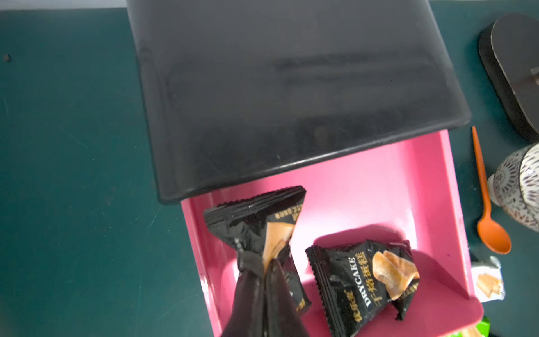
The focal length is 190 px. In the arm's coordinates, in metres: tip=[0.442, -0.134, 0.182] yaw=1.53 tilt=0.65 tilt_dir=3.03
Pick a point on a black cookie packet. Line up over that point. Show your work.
Black cookie packet: pixel (256, 225)
Spot straight below the gripper: (260, 226)
Error right in the image ~ -0.006 m
Error up in the image ~ 0.022 m
Image right, in the arm's axes = (cos(yaw), sin(yaw)) = (cos(1.53), sin(1.53)) = (0.041, 0.999)
Image up, in the arm's axes = (-sin(yaw), cos(yaw)) = (-0.999, 0.041)
Move = error right * image right + error up * image up = -0.006 * (0.041, 0.999) + 0.022 * (-0.999, 0.041) = (-0.022, -0.005) m
New position = tip + move = (0.442, -0.134) + (-0.022, -0.005) = (0.420, -0.139) m
Length of the move = sqrt((-0.022)**2 + (-0.005)**2) = 0.023 m
Lined up before the move (within 0.02 m)? 0.023 >= 0.02, so no
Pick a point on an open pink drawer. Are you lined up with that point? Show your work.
Open pink drawer: pixel (379, 187)
Spot straight below the gripper: (260, 226)
Error right in the image ~ 0.106 m
Error up in the image ~ 0.043 m
Image right, in the arm's axes = (cos(yaw), sin(yaw)) = (cos(1.53), sin(1.53)) = (0.041, 0.999)
Image up, in the arm's axes = (-sin(yaw), cos(yaw)) = (-0.999, 0.041)
Move = error right * image right + error up * image up = 0.106 * (0.041, 0.999) + 0.043 * (-0.999, 0.041) = (-0.039, 0.108) m
New position = tip + move = (0.442, -0.134) + (-0.039, 0.108) = (0.403, -0.026) m
Length of the move = sqrt((-0.039)**2 + 0.108**2) = 0.115 m
Lined up (within 0.02 m)? 0.115 >= 0.02, so no
